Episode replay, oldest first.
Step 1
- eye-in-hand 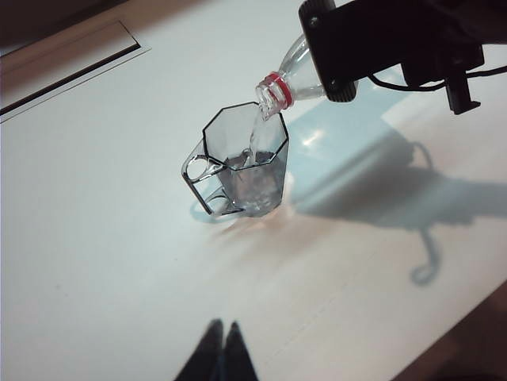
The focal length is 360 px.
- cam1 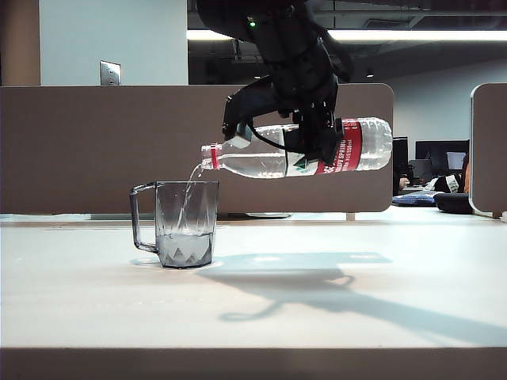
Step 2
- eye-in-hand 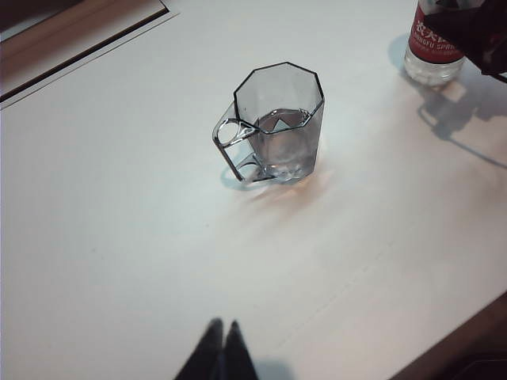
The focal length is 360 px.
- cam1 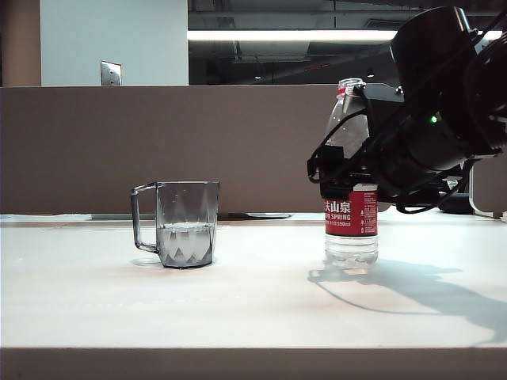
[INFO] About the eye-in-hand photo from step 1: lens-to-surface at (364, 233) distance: 38 cm
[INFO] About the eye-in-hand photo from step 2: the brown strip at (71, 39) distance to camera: 57 cm
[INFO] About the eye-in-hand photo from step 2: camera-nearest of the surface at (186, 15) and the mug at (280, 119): the mug at (280, 119)
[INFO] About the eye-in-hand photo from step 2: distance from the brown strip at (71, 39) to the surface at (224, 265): 45 cm
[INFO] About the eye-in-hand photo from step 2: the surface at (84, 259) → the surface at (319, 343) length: 26 cm
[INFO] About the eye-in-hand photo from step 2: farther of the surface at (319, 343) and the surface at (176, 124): the surface at (176, 124)
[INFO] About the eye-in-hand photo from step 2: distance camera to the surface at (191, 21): 54 cm
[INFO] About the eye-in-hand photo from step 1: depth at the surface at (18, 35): 58 cm
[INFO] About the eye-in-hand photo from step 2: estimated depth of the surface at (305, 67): 46 cm
